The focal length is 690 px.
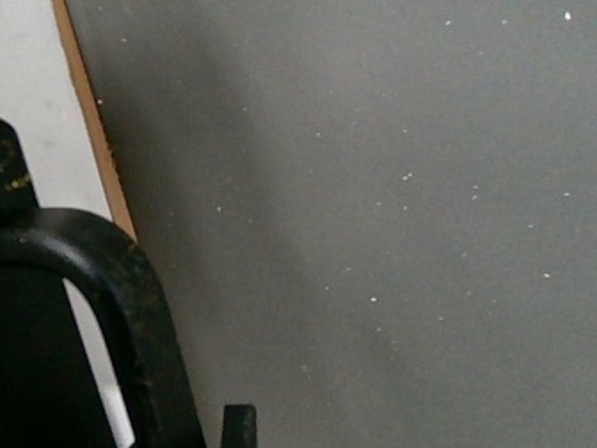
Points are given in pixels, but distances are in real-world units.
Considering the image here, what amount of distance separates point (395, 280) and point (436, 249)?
22mm

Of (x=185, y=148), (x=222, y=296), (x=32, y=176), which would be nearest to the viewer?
(x=32, y=176)

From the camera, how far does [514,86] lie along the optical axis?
24.7 cm

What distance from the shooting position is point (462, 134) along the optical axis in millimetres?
258

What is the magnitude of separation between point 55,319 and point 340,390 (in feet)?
0.64

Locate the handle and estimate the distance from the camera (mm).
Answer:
(135, 306), 119 mm

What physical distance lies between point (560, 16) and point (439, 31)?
1.54 inches

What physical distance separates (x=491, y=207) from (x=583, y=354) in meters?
0.07

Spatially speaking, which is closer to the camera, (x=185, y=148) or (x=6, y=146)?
(x=6, y=146)

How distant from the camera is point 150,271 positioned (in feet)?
0.41

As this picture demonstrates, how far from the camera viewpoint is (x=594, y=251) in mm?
261

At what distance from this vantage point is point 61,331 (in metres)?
0.15

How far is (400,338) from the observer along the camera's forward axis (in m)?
0.30

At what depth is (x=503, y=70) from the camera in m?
0.25

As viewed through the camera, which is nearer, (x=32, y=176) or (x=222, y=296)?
(x=32, y=176)

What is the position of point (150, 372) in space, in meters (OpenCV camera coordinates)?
(-0.026, 0.026, 0.121)

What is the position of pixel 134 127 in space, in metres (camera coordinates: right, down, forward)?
(-0.072, -0.043, 0.297)

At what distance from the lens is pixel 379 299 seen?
0.968ft
